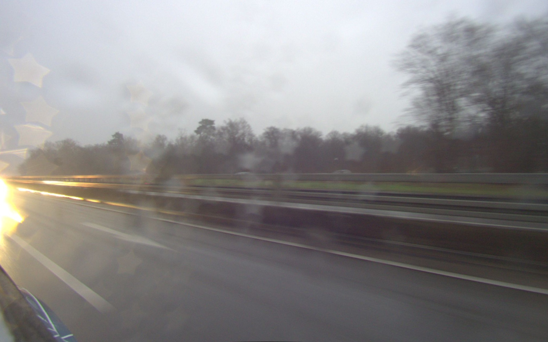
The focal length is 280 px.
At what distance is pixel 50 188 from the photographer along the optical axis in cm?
2523

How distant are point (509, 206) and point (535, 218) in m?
0.37

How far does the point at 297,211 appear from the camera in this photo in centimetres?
910

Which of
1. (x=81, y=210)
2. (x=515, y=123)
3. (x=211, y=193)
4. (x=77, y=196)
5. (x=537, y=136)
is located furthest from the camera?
(x=537, y=136)

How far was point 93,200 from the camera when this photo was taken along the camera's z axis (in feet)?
52.8

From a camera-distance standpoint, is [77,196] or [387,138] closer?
[387,138]

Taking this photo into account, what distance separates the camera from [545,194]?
4.99 m

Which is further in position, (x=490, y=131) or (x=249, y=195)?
(x=490, y=131)

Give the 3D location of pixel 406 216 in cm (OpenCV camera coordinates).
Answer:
(322, 106, 673)

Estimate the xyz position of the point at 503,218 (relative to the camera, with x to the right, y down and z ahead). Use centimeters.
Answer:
(422, 85, 514)

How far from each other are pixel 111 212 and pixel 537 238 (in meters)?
12.5

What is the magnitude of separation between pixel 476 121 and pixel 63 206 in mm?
32314

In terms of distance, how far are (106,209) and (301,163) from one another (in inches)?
2368

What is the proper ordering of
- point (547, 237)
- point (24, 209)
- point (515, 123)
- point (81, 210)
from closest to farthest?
point (547, 237)
point (81, 210)
point (24, 209)
point (515, 123)

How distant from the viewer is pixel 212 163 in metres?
73.9

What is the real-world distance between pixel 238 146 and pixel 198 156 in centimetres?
1199

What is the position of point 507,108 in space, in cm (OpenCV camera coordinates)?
(2085, -529, 2498)

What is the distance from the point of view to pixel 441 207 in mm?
5768

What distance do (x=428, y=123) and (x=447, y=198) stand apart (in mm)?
42103

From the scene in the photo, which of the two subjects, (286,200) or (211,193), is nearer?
(286,200)

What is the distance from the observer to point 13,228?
320 inches

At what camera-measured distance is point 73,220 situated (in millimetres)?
9143

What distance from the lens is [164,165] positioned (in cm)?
7915
